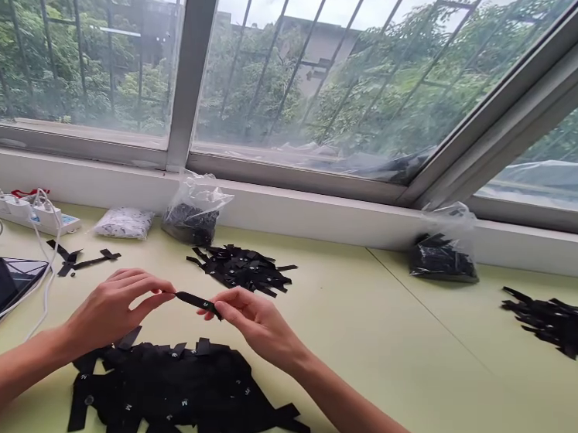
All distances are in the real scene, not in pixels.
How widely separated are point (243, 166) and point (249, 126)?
4.67 metres

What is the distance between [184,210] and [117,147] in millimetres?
332

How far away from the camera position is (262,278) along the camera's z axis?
0.48 m

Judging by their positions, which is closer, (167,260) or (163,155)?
(167,260)

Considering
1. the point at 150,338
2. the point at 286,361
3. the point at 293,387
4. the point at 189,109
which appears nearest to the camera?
the point at 286,361

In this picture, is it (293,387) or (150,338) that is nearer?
(293,387)

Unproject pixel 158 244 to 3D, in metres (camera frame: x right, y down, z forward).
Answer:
(-0.280, 0.080, 0.479)

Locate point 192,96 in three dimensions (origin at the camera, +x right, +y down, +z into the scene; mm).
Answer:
(-202, -342, 512)

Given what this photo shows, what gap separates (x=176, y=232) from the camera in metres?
0.49

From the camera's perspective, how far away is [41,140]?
0.47m

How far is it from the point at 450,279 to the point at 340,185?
1.308 ft

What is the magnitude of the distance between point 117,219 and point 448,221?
2.573 feet

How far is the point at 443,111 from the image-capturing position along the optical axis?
6.130ft

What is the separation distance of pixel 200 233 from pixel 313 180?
38.4 cm

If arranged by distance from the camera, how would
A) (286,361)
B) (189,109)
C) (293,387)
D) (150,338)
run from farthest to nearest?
(189,109) → (150,338) → (293,387) → (286,361)

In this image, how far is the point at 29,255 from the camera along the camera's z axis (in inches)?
12.03

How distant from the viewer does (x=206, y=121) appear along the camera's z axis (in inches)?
222.75

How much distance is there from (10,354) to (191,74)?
660 millimetres

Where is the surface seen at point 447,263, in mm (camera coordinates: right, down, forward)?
(351, 154, 731)

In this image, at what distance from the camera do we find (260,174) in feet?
2.20

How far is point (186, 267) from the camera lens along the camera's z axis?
442mm

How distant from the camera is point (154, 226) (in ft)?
1.75

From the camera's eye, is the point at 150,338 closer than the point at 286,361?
No
